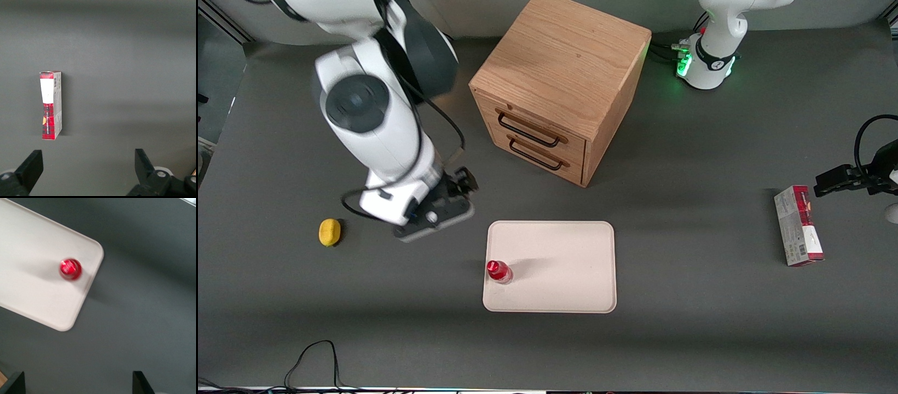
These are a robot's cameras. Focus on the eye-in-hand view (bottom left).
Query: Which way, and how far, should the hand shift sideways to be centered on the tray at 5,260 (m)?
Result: Left by 0.217 meters.
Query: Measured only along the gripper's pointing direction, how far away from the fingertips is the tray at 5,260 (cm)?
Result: About 35.9 centimeters.
